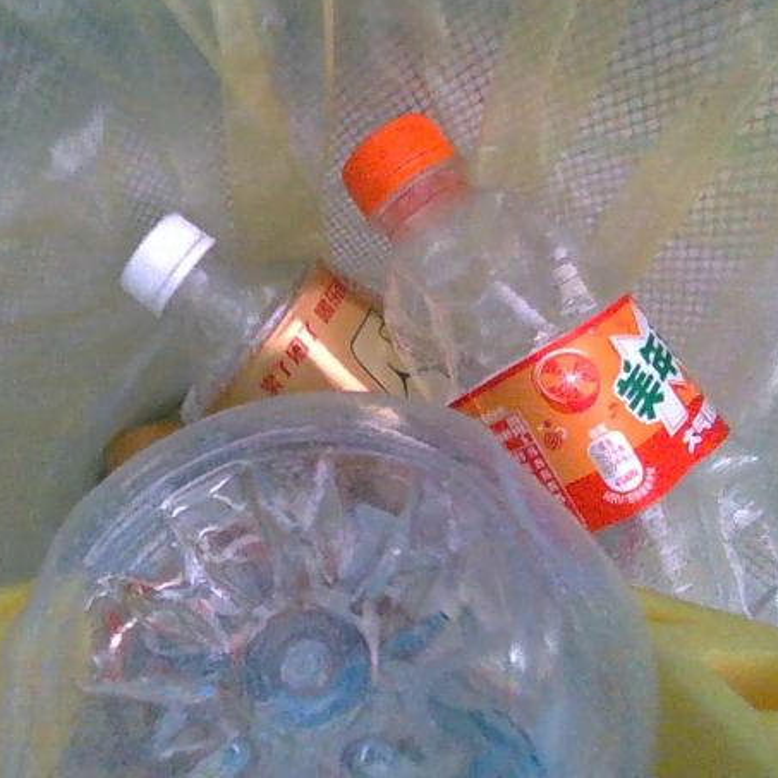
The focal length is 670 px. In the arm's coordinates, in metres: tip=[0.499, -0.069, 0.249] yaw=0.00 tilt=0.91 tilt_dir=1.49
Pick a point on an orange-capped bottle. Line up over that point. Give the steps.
Orange-capped bottle: pixel (574, 383)
Spot straight below the gripper: (324, 610)
Offset right in the picture ≈ 0.058 m
Offset up in the picture ≈ 0.050 m
Picture right, in the arm's axes = (cos(yaw), sin(yaw)) = (cos(0.00), sin(0.00)) = (1.000, 0.000)
Picture up, in the arm's axes = (-sin(yaw), cos(yaw)) = (0.000, 1.000)
Move = offset right × picture right + offset up × picture up = 0.058 × (1.000, 0.000) + 0.050 × (0.000, 1.000) = (0.058, 0.050) m
New position = tip + move = (0.499, -0.069) + (0.058, 0.050) = (0.557, -0.019) m
Length of the move = √(0.058² + 0.050²) = 0.077 m
Already lined up (within 0.02 m)? 0.077 ≥ 0.02, so no
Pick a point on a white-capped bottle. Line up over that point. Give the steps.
White-capped bottle: pixel (258, 342)
Spot straight below the gripper: (324, 610)
Offset right in the picture ≈ -0.012 m
Offset up in the picture ≈ 0.076 m
Picture right, in the arm's axes = (cos(yaw), sin(yaw)) = (cos(0.00), sin(0.00)) = (1.000, 0.000)
Picture up, in the arm's axes = (-sin(yaw), cos(yaw)) = (0.000, 1.000)
Move = offset right × picture right + offset up × picture up = -0.012 × (1.000, 0.000) + 0.076 × (0.000, 1.000) = (-0.012, 0.076) m
New position = tip + move = (0.499, -0.069) + (-0.012, 0.076) = (0.487, 0.007) m
Length of the move = √((-0.012)² + 0.076²) = 0.077 m
Already lined up (within 0.02 m)? 0.077 ≥ 0.02, so no
